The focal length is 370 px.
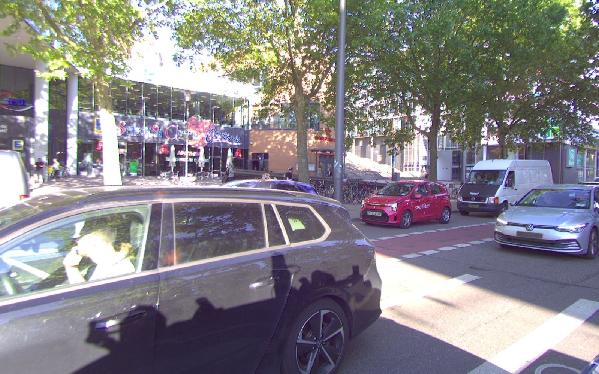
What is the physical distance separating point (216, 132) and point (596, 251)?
4046 cm

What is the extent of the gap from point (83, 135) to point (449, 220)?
3490 cm

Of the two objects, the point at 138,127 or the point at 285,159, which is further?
the point at 285,159

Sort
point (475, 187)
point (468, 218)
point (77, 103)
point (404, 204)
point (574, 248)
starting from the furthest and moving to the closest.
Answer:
point (77, 103)
point (475, 187)
point (468, 218)
point (404, 204)
point (574, 248)

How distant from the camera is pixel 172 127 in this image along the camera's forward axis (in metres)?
40.8

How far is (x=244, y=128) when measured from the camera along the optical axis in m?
46.1

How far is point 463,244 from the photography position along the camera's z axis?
8.63 metres

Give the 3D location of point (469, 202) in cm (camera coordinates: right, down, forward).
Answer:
(727, 62, 1582)

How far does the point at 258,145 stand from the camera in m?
45.9

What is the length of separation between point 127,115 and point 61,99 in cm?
579

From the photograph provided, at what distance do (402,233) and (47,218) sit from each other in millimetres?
9447

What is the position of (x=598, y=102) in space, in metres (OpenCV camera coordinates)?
(23.84, -6.53, 29.24)

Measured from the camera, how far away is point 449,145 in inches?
2758

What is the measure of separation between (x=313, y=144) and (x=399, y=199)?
1340 inches

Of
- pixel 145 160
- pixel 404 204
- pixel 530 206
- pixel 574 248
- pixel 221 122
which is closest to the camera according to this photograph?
pixel 574 248

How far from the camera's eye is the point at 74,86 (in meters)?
34.2

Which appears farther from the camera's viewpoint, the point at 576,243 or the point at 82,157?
the point at 82,157

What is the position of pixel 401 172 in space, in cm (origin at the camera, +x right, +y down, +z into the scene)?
(1898, -270, 6917)

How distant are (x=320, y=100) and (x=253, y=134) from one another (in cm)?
2882

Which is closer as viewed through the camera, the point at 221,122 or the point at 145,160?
the point at 145,160

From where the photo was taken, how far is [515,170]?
637 inches

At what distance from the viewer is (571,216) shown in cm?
724

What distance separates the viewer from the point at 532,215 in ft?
25.2
